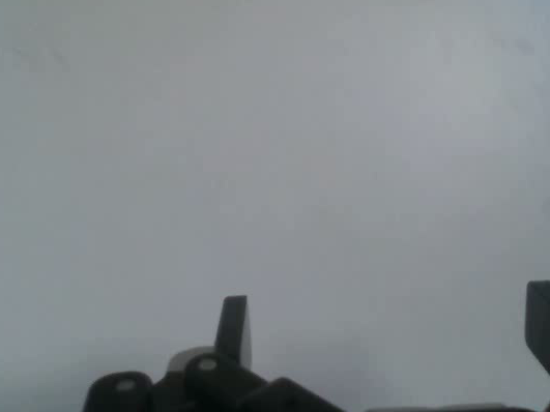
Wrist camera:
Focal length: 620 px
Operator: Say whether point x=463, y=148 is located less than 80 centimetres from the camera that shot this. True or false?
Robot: true
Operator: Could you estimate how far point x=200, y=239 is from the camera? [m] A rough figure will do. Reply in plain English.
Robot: Seen from the camera, point x=200, y=239 lies at a depth of 0.36 metres.
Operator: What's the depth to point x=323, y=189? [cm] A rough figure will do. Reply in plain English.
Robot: Measured from the camera, point x=323, y=189 is 37 centimetres away.
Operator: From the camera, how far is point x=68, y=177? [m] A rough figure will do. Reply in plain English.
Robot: The camera is separated from point x=68, y=177 by 0.36 metres.
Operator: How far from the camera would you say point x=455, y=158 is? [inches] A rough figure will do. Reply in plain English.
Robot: Point x=455, y=158 sits 15 inches from the camera.
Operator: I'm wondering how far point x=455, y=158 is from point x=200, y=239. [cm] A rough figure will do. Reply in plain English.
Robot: From point x=200, y=239 to point x=455, y=158 it is 16 centimetres.
